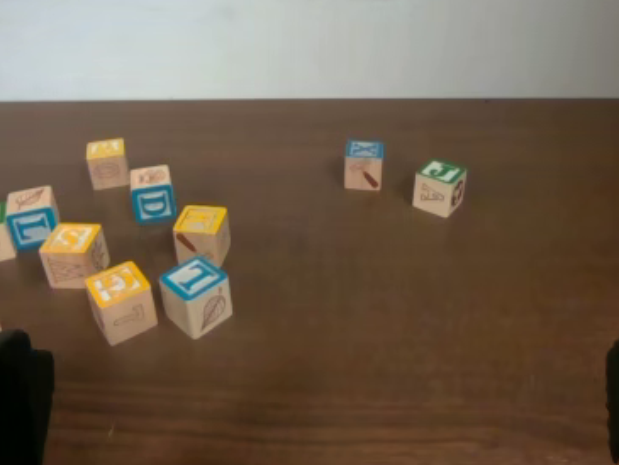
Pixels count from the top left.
the move from the yellow-faced cube @ (122, 297) to the wooden cube @ (197, 301) in camera left/right, up/down, forward/back? (Unit: centimetres) Answer: right: 4.2, down: 0.2 and forward: 0.1
if the fingers only open to 6 cm, is the yellow-faced cube @ (122, 297) too wide for them? True or false? Answer: false
Is the wooden cube @ (197, 301) too broad to fit between fingers with a 2 cm opening? True or false? Answer: true
